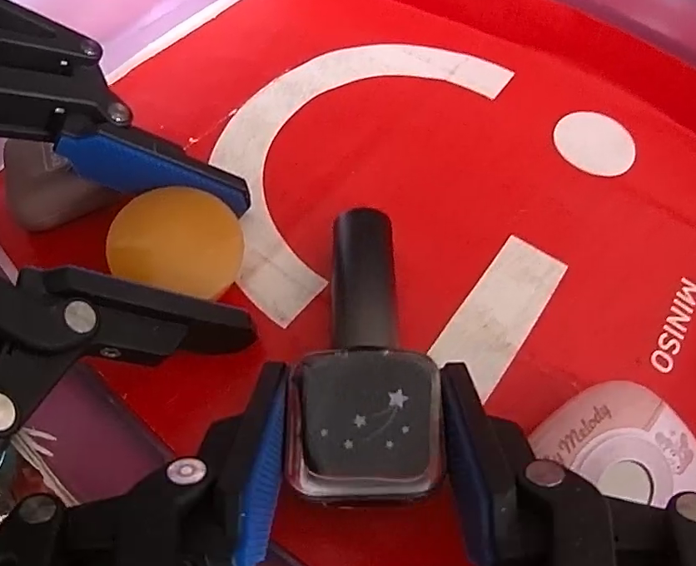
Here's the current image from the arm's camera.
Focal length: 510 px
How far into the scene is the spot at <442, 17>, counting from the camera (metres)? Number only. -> 0.200
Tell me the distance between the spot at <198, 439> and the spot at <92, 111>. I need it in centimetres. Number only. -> 9.0
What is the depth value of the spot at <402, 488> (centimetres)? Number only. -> 9.6
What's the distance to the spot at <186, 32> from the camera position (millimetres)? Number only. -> 208
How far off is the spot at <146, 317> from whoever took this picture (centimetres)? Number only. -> 10.8
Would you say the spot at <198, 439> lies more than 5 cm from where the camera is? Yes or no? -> yes
